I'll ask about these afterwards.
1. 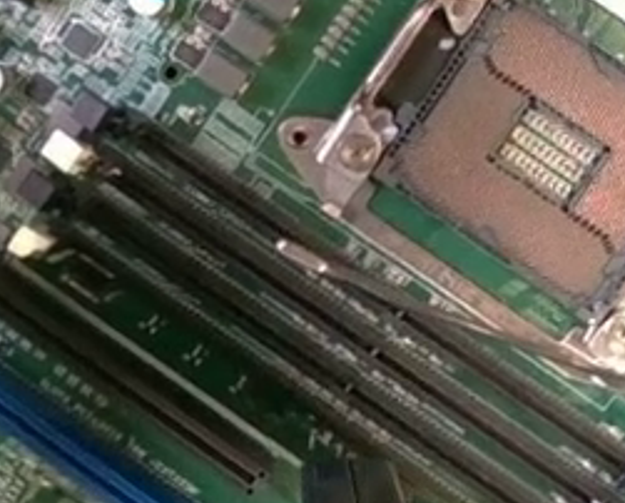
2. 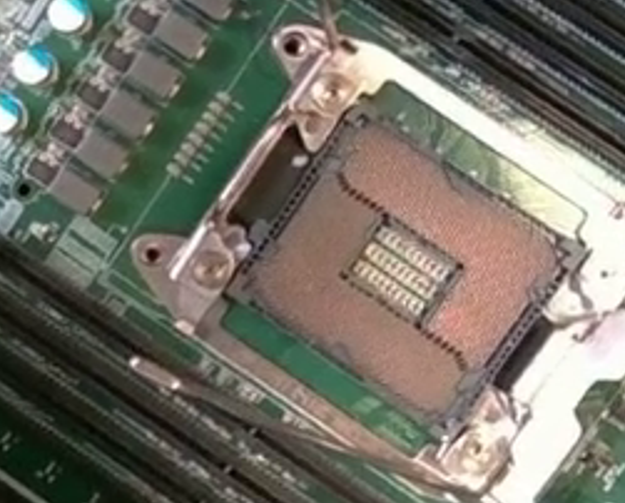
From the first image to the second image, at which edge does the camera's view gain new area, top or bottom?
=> Top
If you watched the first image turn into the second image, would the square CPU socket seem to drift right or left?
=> Left
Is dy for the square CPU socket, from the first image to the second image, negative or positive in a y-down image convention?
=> Positive
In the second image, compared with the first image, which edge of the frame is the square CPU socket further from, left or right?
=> Right
